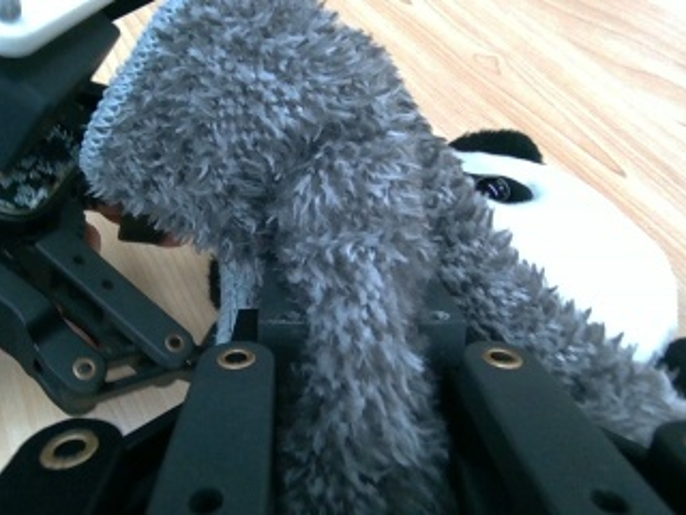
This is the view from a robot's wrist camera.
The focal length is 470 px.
The grey fuzzy cloth at column 322, row 183 and the spot at column 217, row 52 are 3.4 cm apart.
The real-world distance between the spot at column 416, row 342 and the spot at column 511, row 385 is approximately 1.6 cm.
From the look of it, the spot at column 500, row 108 is 27.4 cm from the camera.
